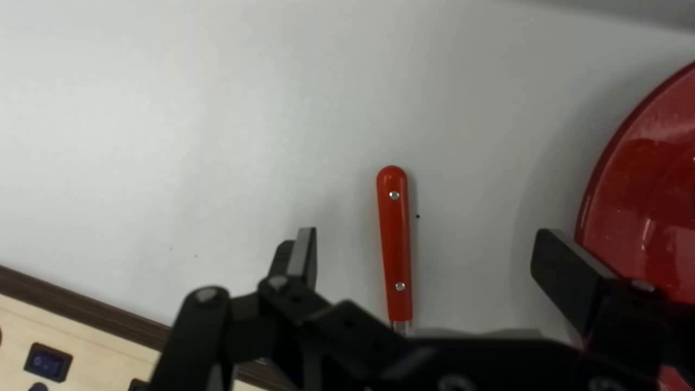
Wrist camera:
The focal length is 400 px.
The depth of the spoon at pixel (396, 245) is 22.0cm.
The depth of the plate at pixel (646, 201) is 21.4cm.
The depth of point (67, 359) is 21.2cm.
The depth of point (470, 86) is 23.2cm.
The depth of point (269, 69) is 23.3cm.
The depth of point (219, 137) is 23.4cm.
